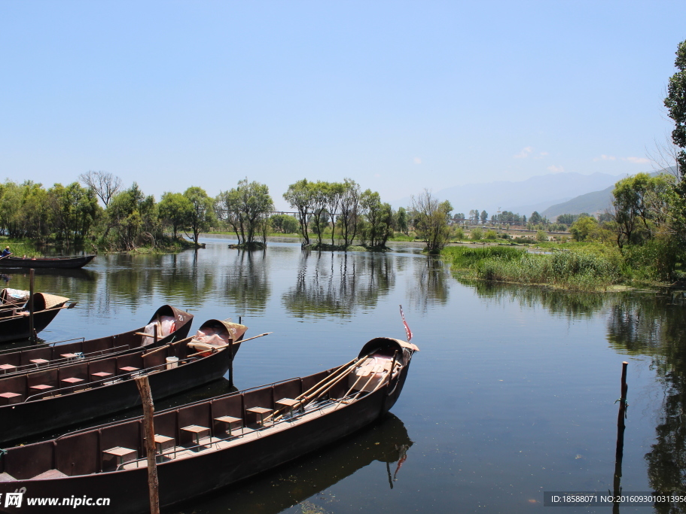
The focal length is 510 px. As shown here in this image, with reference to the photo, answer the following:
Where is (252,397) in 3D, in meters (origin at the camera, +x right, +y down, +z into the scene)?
(-2.16, 3.36, 12.07)

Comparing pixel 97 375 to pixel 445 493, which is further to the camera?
pixel 97 375

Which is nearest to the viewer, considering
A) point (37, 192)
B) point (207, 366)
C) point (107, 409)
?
point (107, 409)

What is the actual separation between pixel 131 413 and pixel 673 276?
144 ft

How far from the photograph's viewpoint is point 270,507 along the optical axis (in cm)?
965

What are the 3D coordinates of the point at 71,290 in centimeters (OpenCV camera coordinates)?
(-1853, 231, 3436)

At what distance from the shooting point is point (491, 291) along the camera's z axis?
130 feet

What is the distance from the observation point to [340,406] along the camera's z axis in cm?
1200

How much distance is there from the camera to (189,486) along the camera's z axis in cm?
931

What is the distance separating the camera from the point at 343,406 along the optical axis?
12.0 metres

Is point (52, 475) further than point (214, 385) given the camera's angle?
No

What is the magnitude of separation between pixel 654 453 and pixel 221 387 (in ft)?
40.0

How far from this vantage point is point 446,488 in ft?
35.0

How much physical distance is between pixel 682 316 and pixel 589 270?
431 inches

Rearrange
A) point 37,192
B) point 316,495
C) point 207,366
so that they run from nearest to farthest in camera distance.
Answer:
point 316,495 < point 207,366 < point 37,192

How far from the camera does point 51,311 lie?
2204 cm

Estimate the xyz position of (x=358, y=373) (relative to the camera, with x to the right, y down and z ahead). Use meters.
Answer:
(0.45, 3.36, 14.63)

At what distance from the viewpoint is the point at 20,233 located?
72.8 meters

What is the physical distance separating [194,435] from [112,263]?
50.6 meters

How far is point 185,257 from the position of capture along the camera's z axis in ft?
225

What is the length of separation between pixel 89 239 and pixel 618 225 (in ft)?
236

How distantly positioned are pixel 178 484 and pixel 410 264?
193ft

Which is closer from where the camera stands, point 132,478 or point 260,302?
point 132,478
